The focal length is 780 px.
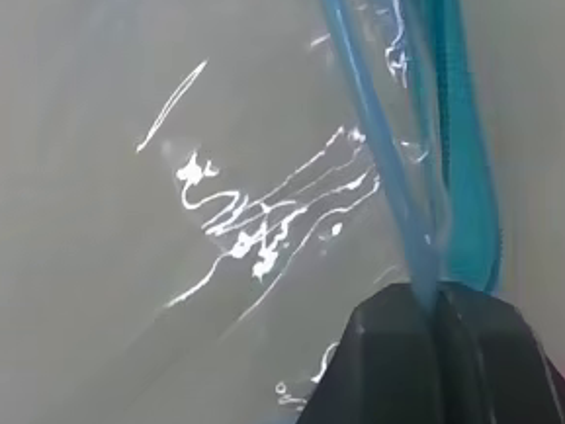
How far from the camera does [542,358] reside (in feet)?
0.238

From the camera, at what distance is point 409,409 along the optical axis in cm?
6.4

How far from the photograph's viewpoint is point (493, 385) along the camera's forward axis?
6.7 centimetres

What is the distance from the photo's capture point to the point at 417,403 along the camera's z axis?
0.065m

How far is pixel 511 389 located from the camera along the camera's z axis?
0.067m

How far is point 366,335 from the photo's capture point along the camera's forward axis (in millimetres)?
71

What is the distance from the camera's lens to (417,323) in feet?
0.239

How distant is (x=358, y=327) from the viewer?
0.237 feet
